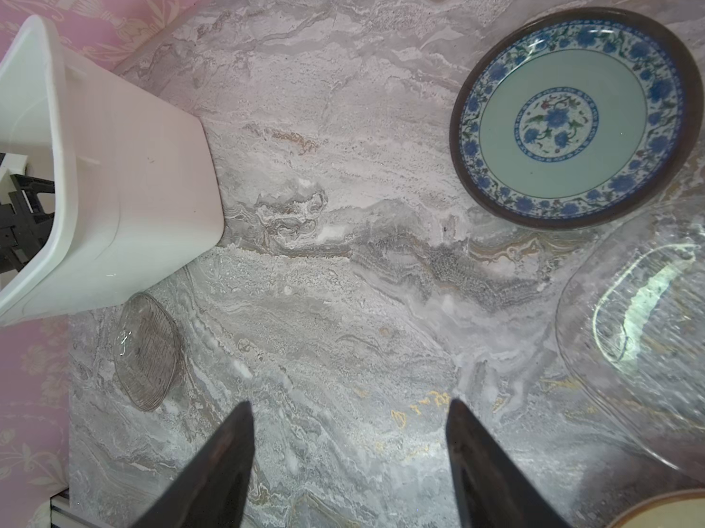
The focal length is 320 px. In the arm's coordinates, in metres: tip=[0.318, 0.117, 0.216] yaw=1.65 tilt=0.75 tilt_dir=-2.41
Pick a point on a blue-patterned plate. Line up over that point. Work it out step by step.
Blue-patterned plate: at (578, 111)
Where the gripper would land: (462, 324)
Offset right in the image ≈ 0.090 m
Offset up in the image ≈ 0.152 m
Image right, in the arm's axes = (cos(yaw), sin(yaw)) = (cos(1.65), sin(1.65)) = (-0.079, 0.997)
Image up, in the arm's axes = (-sin(yaw), cos(yaw)) = (-0.997, -0.079)
Move = offset right · image right + offset up · image up = 0.090 · (-0.079, 0.997) + 0.152 · (-0.997, -0.079) = (-0.159, 0.078) m
Target = tip + move = (0.318, 0.117) + (-0.159, 0.078) = (0.159, 0.195) m
Length of the move = √((-0.159)² + 0.078²) = 0.177 m
Lined up before the move (within 0.02 m)? 0.177 ≥ 0.02, so no
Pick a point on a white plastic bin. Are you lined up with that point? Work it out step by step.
White plastic bin: at (118, 147)
Where the gripper would land: (462, 324)
Offset right in the image ≈ -0.296 m
Offset up in the image ≈ 0.156 m
Image right, in the arm's axes = (cos(yaw), sin(yaw)) = (cos(1.65), sin(1.65)) = (-0.079, 0.997)
Image up, in the arm's axes = (-sin(yaw), cos(yaw)) = (-0.997, -0.079)
Move = offset right · image right + offset up · image up = -0.296 · (-0.079, 0.997) + 0.156 · (-0.997, -0.079) = (-0.132, -0.307) m
Target = tip + move = (0.318, 0.117) + (-0.132, -0.307) = (0.186, -0.190) m
Length of the move = √((-0.132)² + (-0.307)²) = 0.334 m
Lined up (within 0.02 m)? 0.334 ≥ 0.02, so no
